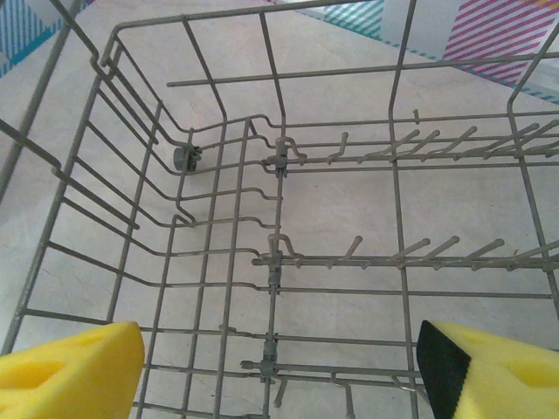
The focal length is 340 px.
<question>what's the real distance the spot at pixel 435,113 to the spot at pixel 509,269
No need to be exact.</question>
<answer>8 inches</answer>
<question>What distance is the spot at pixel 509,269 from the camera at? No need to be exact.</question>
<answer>11 inches</answer>
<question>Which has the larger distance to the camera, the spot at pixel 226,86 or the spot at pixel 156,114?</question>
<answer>The spot at pixel 226,86</answer>
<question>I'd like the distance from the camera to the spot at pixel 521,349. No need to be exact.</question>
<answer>3 inches</answer>
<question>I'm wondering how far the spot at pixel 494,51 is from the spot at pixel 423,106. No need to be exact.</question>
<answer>4 inches</answer>
